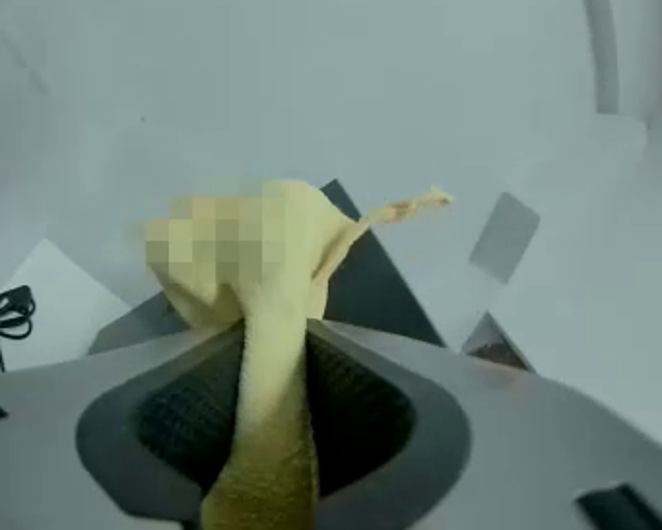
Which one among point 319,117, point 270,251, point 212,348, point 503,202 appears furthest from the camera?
point 503,202

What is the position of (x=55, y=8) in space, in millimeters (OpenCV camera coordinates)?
(-451, -396, 226)

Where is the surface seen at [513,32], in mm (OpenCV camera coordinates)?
(458, -501, 504)

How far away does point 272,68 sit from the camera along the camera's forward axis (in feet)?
1.396

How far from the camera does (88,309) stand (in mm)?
434

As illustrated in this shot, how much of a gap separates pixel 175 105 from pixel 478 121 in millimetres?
676

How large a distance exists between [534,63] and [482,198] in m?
0.390

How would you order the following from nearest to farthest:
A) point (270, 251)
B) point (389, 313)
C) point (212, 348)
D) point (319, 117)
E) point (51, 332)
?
point (212, 348)
point (270, 251)
point (389, 313)
point (51, 332)
point (319, 117)

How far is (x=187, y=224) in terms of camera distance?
0.126 meters

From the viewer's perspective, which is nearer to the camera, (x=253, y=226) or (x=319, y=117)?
(x=253, y=226)

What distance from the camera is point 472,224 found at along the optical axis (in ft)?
2.767

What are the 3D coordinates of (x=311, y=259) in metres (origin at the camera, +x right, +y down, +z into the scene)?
(-0.008, -0.002, 0.119)

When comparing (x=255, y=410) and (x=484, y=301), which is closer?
(x=255, y=410)

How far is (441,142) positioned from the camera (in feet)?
2.076

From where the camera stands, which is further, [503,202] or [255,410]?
[503,202]

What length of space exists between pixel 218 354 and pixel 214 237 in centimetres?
5.4

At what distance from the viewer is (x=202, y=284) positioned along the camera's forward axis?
12.4 centimetres

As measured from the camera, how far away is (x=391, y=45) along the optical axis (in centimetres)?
45.7

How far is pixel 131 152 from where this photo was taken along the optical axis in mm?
433

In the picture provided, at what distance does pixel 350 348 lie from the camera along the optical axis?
9.8 centimetres

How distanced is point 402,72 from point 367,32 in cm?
11.1

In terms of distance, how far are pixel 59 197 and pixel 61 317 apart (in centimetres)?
25.6

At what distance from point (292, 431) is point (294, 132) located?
0.514m
